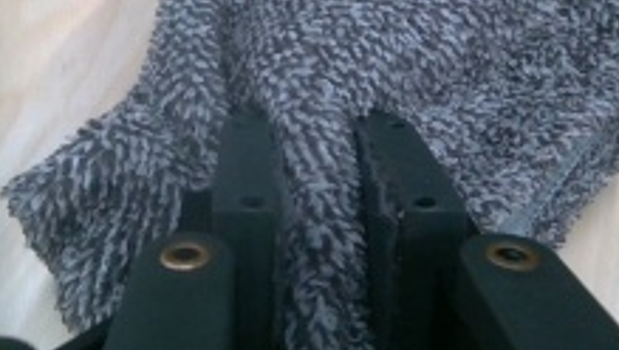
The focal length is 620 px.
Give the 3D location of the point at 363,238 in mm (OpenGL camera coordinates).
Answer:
(7, -9, -86)

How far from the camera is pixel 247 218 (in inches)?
2.86

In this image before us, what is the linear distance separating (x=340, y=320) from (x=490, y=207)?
3.5 cm

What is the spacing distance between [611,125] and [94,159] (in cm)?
9.3

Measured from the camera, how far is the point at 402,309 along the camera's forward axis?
7.8 cm

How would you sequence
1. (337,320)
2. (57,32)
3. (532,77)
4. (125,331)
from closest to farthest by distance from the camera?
(125,331)
(337,320)
(532,77)
(57,32)

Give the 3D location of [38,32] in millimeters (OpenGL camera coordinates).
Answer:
(-71, 37, -151)

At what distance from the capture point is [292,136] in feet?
0.30

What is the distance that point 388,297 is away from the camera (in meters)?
0.08

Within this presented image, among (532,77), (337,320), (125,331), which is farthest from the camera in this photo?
(532,77)

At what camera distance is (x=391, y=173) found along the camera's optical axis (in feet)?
0.27

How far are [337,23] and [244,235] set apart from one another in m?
0.04

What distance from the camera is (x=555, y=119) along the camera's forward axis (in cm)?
11.0

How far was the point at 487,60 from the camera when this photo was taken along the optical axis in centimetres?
10.9

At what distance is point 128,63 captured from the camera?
0.506 ft

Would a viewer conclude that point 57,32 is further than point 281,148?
Yes

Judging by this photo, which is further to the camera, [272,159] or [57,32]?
[57,32]

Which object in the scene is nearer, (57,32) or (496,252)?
(496,252)

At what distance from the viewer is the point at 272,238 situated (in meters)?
0.07

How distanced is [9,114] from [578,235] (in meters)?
0.14

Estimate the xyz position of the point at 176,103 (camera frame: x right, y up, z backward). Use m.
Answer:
(-0.021, 0.012, -0.097)

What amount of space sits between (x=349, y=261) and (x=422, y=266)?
0.038 feet

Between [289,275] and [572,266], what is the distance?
10.0 cm
